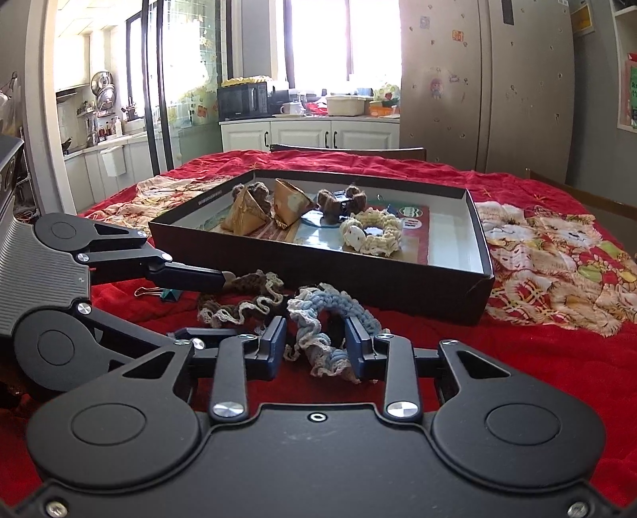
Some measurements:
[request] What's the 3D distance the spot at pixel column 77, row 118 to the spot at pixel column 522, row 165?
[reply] 4.573 m
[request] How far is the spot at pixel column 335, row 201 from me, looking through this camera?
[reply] 0.315 m
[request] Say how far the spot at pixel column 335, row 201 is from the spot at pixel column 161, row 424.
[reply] 0.288 m
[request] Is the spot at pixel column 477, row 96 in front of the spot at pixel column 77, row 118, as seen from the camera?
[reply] Yes
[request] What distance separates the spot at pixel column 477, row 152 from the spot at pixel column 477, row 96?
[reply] 0.274 m
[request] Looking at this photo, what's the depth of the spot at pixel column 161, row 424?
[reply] 0.045 m
